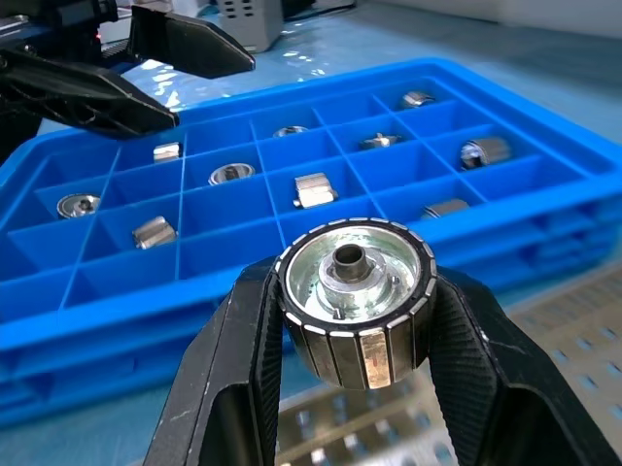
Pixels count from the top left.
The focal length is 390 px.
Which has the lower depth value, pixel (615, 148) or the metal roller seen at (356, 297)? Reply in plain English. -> The metal roller seen at (356, 297) is closer.
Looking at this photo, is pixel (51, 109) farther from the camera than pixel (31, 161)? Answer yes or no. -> No.
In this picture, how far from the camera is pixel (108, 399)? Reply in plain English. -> About 182 mm.
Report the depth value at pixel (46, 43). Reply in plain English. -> I'd estimate 161 mm.
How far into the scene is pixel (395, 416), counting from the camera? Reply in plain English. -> About 160 mm from the camera.
